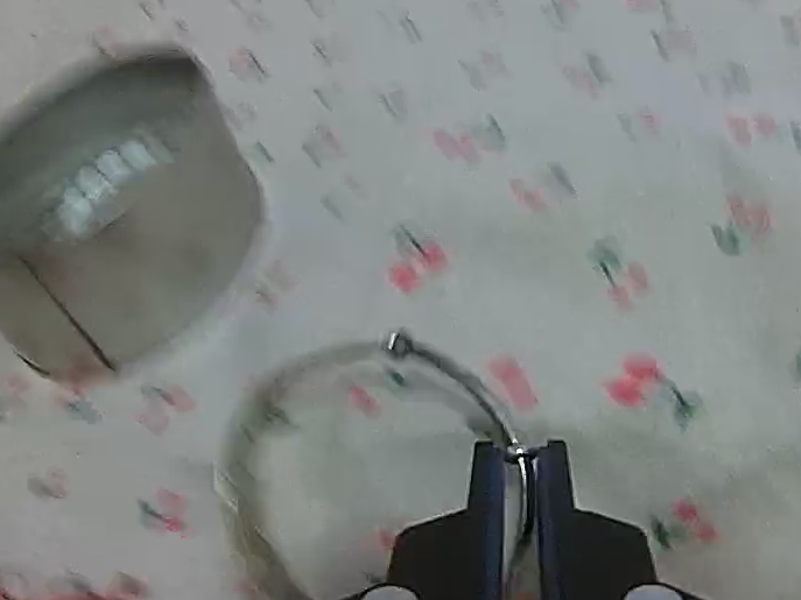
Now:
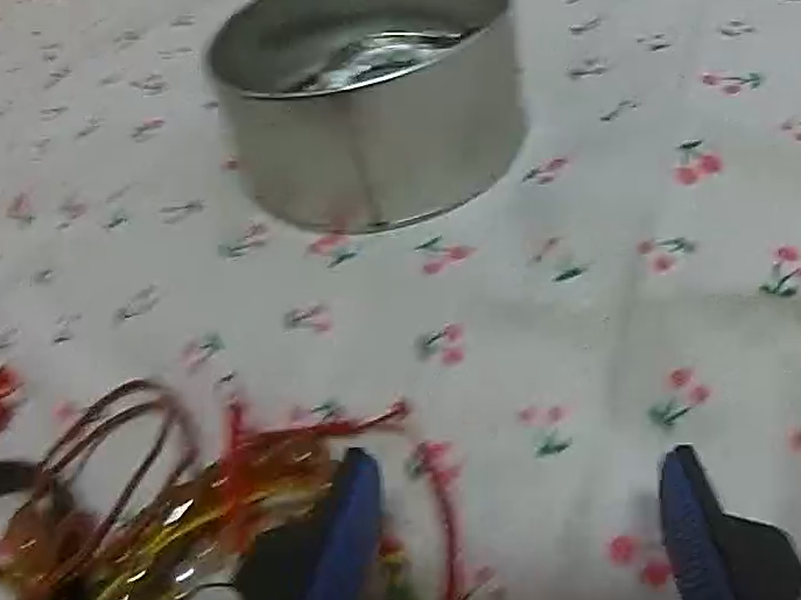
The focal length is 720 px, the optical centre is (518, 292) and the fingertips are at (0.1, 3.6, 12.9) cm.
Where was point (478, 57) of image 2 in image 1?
[179, 166]
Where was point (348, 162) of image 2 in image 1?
[60, 313]
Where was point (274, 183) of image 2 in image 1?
[19, 333]
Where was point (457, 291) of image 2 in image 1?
[174, 448]
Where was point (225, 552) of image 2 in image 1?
out of view
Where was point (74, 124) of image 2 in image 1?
out of view
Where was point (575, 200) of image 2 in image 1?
[291, 323]
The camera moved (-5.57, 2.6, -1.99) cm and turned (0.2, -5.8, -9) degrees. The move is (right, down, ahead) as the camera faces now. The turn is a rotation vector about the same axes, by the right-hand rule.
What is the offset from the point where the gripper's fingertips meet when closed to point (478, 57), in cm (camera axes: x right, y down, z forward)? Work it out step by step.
Same point in image 1: (179, 166)
Lens distortion: too large to triangulate
Depth by eye ≈ 19.1 cm
Right of the camera ≈ -1.1 cm
Down from the camera ≈ -6.5 cm
Offset = (right, down, depth) − fingertips = (-1.1, -6.5, 19.1) − (0.1, 3.6, 12.9) = (-1.2, -10.1, 6.2) cm
Between the fingers? no
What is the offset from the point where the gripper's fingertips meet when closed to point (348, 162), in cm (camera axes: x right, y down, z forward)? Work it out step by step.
Same point in image 1: (60, 313)
Lens distortion: too large to triangulate
Depth by eye ≈ 19.1 cm
Right of the camera ≈ -4.7 cm
Down from the camera ≈ -3.6 cm
Offset = (right, down, depth) − fingertips = (-4.7, -3.6, 19.1) − (0.1, 3.6, 12.9) = (-4.8, -7.2, 6.2) cm
Between the fingers? no
